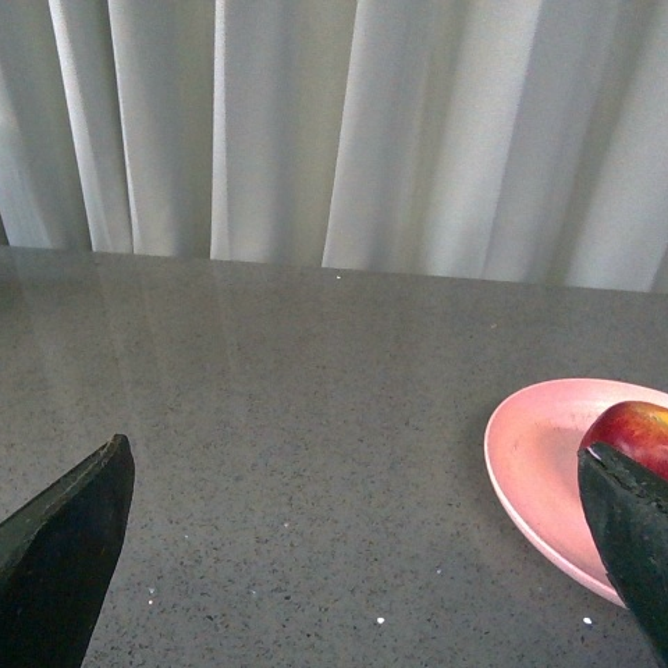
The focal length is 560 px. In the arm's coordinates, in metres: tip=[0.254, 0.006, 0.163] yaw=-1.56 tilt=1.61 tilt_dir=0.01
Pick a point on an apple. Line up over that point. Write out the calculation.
Apple: pixel (651, 440)
Where the gripper would land: below the picture
Offset right in the picture ≈ 0.225 m
Offset up in the picture ≈ 0.207 m
Picture right, in the arm's axes = (cos(yaw), sin(yaw)) = (cos(-1.56), sin(-1.56)) = (0.011, -1.000)
Picture up, in the arm's axes = (-sin(yaw), cos(yaw)) = (1.000, 0.011)
Move = offset right * picture right + offset up * picture up = 0.225 * (0.011, -1.000) + 0.207 * (1.000, 0.011) = (0.209, -0.223) m
New position = tip + move = (0.254, 0.006) + (0.209, -0.223) = (0.463, -0.217) m
Length of the move = sqrt(0.209^2 + (-0.223)^2) = 0.306 m
Lined up to begin with (within 0.02 m)? 0.306 >= 0.02, so no
